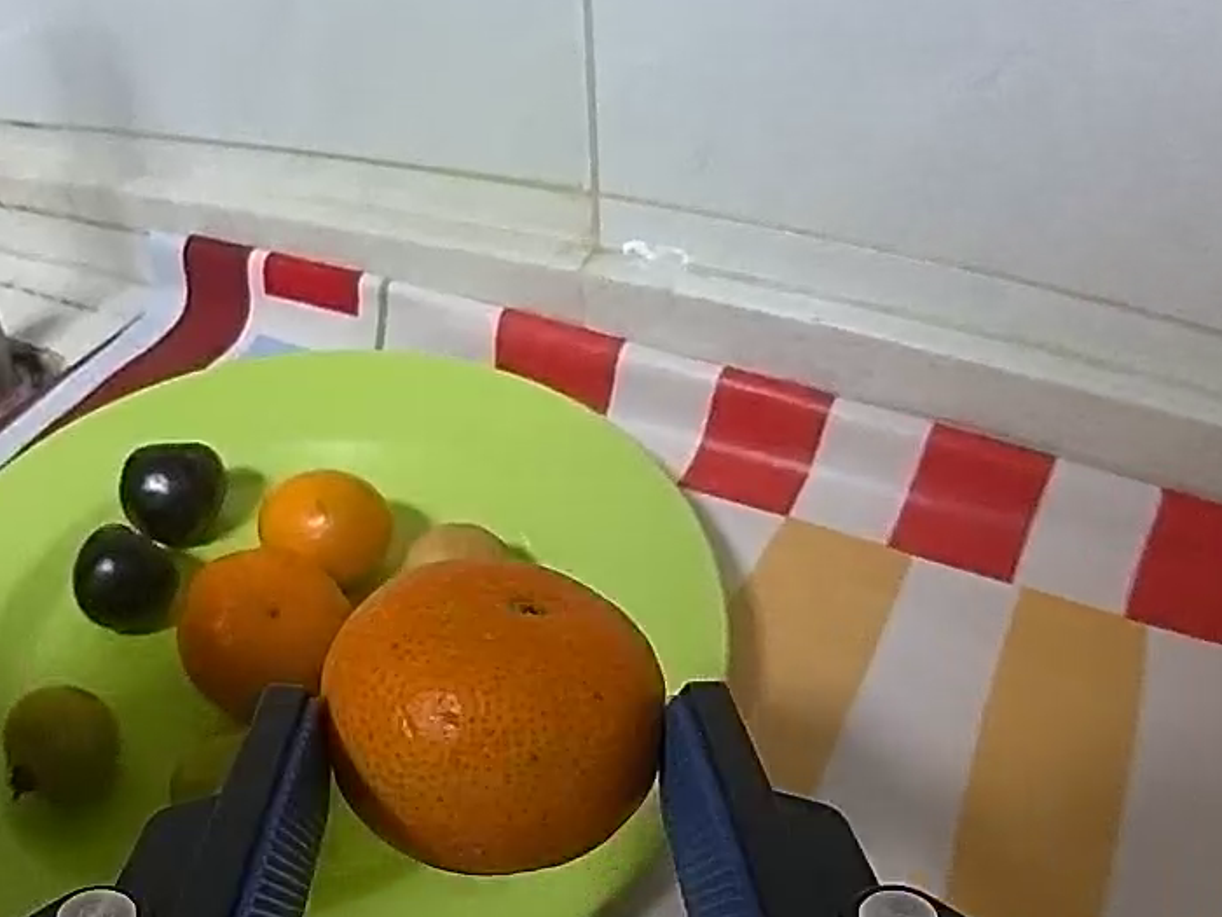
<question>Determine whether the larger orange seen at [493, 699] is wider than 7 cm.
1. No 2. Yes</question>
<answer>1.</answer>
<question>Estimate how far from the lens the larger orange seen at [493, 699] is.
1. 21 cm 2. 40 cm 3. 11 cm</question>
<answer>3.</answer>
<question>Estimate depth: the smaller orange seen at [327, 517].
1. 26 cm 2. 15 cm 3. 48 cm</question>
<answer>1.</answer>
